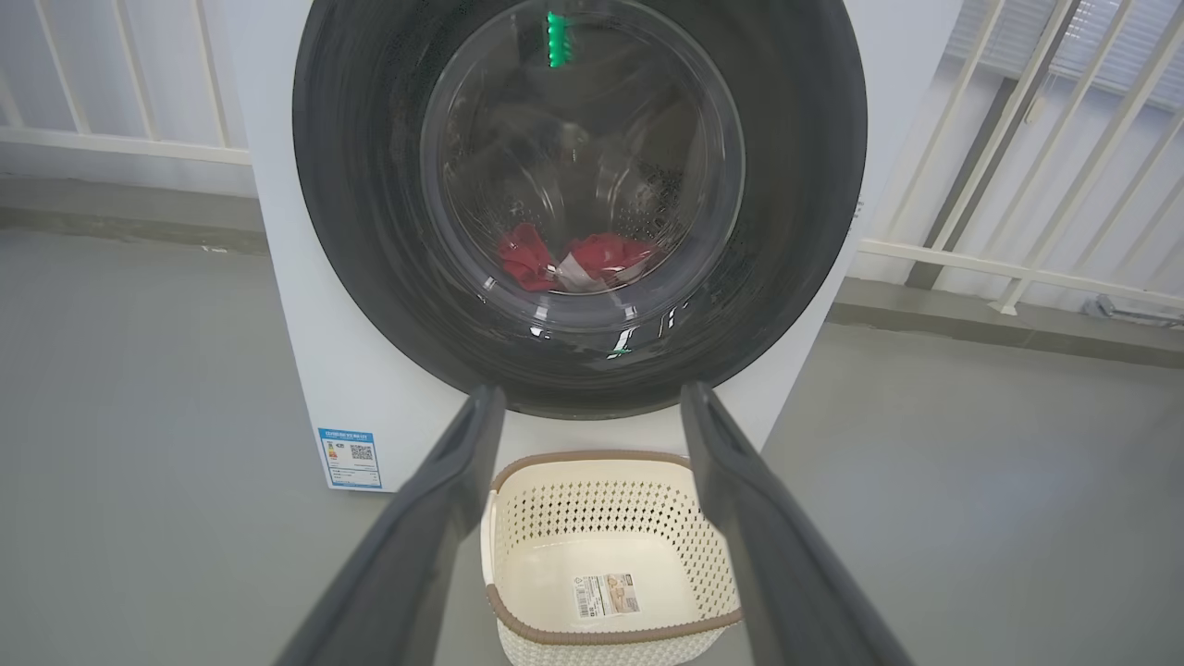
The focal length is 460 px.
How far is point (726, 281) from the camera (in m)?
0.433
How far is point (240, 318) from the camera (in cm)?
92.9
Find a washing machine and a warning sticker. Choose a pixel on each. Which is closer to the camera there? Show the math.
Washing machine: at (569, 177), depth ≈ 49.4 cm
Warning sticker: at (606, 593), depth ≈ 55.7 cm
Compare the depths: 49.4 < 55.7
Closer to the camera: washing machine
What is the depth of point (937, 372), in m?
1.087
